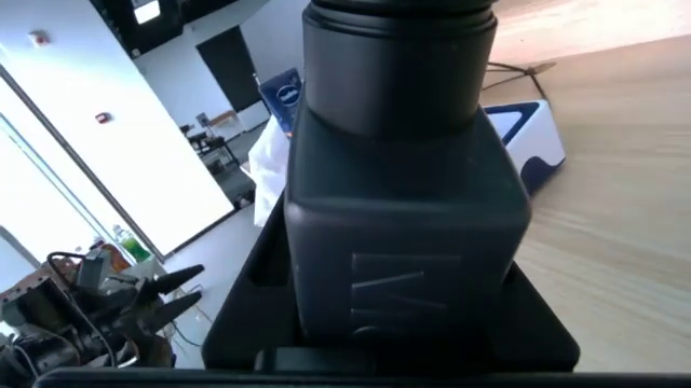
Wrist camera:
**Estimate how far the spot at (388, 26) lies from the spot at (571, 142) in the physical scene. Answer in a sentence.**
The segment joining the spot at (571, 142) and the spot at (388, 26) has a length of 0.356 meters.

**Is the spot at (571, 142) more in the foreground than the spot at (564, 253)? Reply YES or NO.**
NO

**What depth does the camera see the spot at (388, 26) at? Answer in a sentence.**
The distance from the camera to the spot at (388, 26) is 0.053 meters.

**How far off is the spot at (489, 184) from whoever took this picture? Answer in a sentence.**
The spot at (489, 184) has a depth from the camera of 0.057 meters.

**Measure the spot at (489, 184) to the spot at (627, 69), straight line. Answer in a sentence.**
A straight line from the spot at (489, 184) to the spot at (627, 69) would be 0.462 meters long.

